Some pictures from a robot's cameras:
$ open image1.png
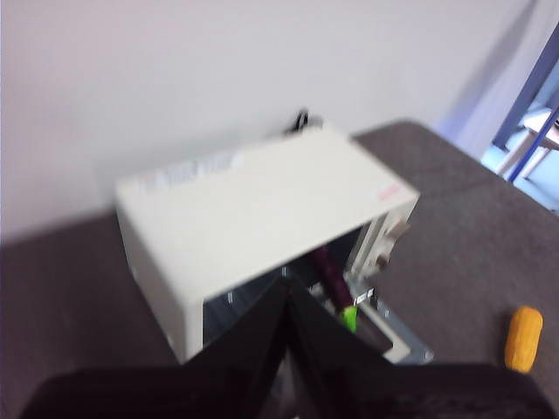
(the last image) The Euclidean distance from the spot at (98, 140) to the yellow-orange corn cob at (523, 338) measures 732 millimetres.
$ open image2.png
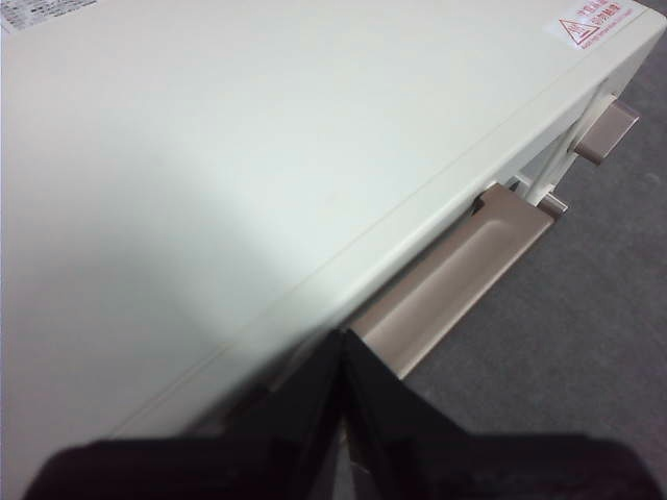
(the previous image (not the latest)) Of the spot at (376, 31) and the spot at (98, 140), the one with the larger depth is the spot at (376, 31).
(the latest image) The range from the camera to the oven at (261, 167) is 161 millimetres.
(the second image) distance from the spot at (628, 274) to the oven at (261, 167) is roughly 359 millimetres
